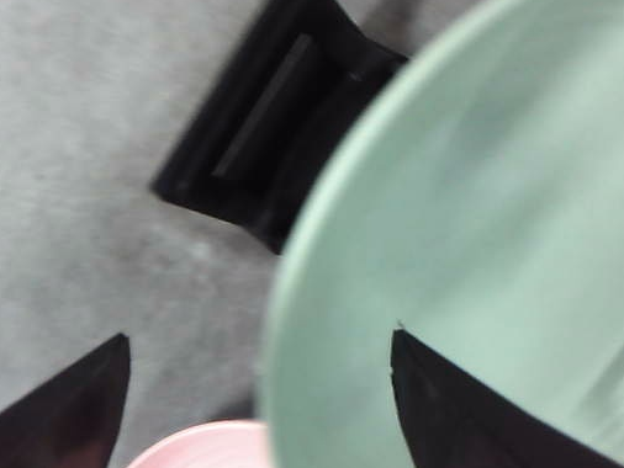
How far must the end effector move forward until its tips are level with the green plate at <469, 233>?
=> It's 4.3 cm.
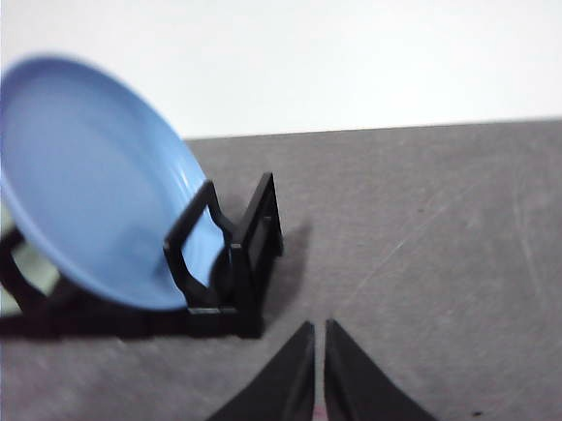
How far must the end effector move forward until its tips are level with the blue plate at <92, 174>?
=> It's 21.2 cm.
